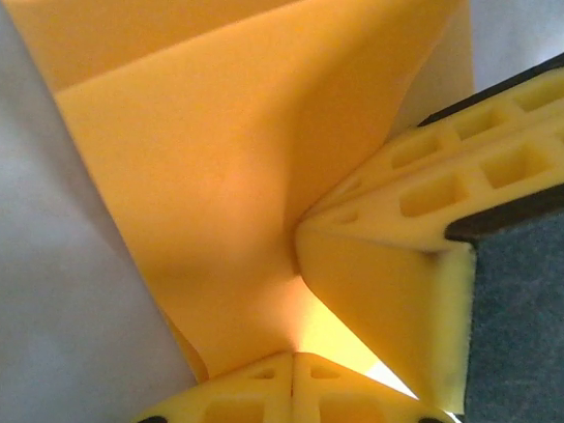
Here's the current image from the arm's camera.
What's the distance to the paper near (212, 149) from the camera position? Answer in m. ~0.069 m
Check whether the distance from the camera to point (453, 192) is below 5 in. Yep
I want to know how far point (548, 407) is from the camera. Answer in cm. ~5.7 cm
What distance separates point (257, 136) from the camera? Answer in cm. ~7.3 cm
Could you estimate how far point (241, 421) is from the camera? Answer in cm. ~7.2 cm
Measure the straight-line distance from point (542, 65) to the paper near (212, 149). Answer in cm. ~6.6 cm
